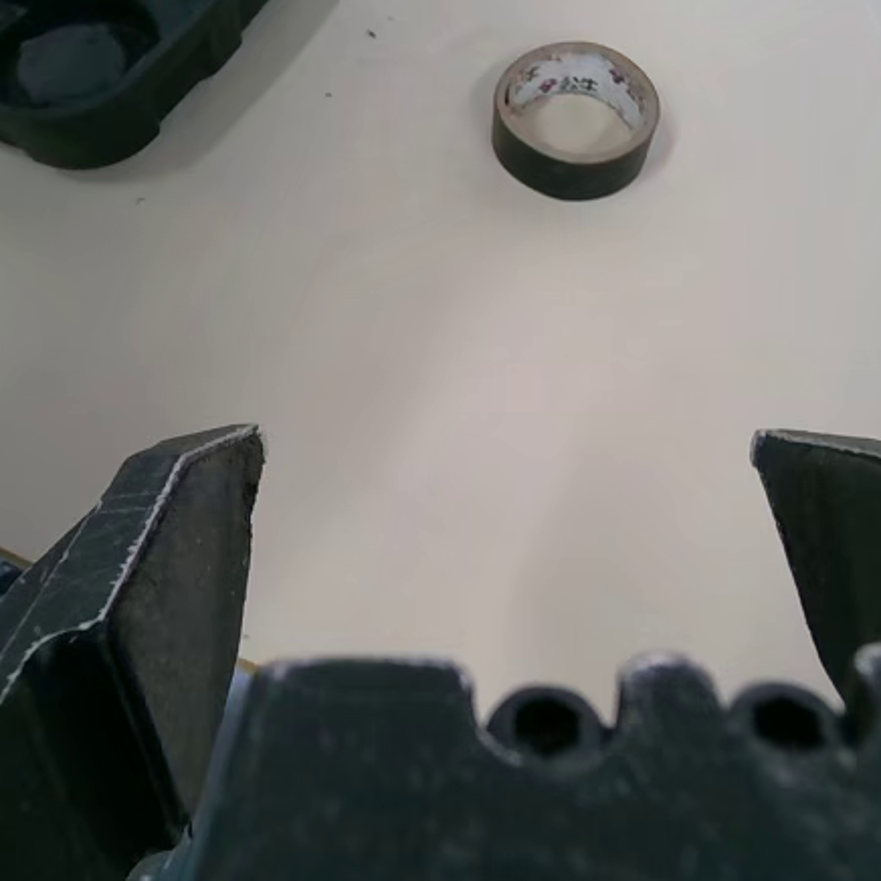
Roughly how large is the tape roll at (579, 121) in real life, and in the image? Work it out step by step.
Physical size ~ 5.1 cm
Edges: (494, 121), (657, 121)
Size in pixels = 657 - 494 = 163 px
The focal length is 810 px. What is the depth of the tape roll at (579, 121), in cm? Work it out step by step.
Distance = focal length * physical size / size in pixels = 810 * 5.1 / 163 = 25.3 cm
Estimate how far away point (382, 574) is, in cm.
20.8
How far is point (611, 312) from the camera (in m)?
0.24
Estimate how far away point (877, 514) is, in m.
0.08
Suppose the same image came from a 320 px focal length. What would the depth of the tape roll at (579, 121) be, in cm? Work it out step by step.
Distance = focal length * physical size / size in pixels = 320 * 5.1 / 163 = 10.0 cm
